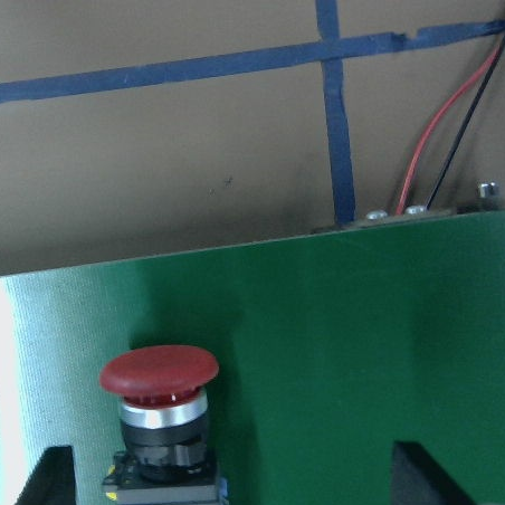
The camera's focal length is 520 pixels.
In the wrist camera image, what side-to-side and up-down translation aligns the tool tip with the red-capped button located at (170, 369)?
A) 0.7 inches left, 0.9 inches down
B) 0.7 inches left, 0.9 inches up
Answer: B
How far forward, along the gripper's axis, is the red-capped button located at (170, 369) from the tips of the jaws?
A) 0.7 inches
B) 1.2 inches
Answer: A
